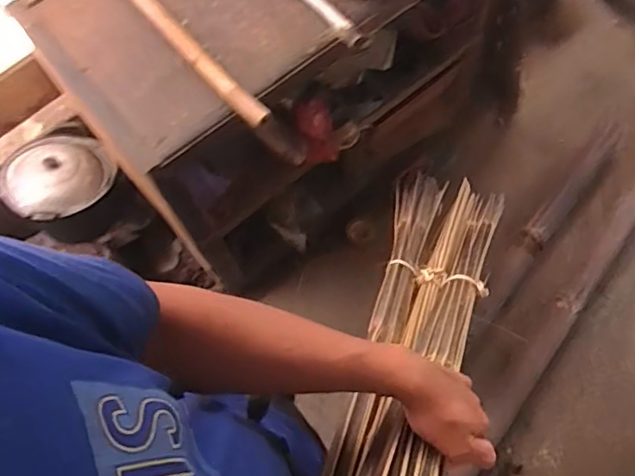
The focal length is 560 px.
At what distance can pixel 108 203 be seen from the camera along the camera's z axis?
157.2 cm

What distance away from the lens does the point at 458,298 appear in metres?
0.769

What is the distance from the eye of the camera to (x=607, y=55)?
6.082 ft

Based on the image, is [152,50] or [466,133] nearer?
[152,50]

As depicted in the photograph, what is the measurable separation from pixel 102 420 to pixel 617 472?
151.0 centimetres

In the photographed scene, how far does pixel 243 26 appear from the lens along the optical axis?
1.101 meters

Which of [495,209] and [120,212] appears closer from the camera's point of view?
[495,209]

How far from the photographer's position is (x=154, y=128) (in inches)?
40.72

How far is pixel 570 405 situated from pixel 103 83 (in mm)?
1375

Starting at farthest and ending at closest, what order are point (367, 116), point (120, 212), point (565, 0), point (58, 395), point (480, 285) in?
point (565, 0), point (120, 212), point (367, 116), point (480, 285), point (58, 395)

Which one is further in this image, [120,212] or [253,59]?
[120,212]

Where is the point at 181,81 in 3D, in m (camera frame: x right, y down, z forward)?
(-0.250, -0.288, 1.038)

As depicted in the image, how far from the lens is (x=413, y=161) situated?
1.699m

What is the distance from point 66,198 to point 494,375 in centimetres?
119.0

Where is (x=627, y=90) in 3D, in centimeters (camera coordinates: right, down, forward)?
(100.4, -47.9, 178.0)

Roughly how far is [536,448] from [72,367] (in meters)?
1.461

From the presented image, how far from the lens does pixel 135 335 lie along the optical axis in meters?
0.389

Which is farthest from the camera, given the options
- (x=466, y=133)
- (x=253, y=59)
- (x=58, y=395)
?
(x=466, y=133)

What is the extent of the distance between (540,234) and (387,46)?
2.386 feet

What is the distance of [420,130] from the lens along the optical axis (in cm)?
171.9

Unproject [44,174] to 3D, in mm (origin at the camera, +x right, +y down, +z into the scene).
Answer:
(-683, -158, 1417)

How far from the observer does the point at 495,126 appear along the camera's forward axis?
177.8 centimetres

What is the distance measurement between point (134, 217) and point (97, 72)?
550 mm
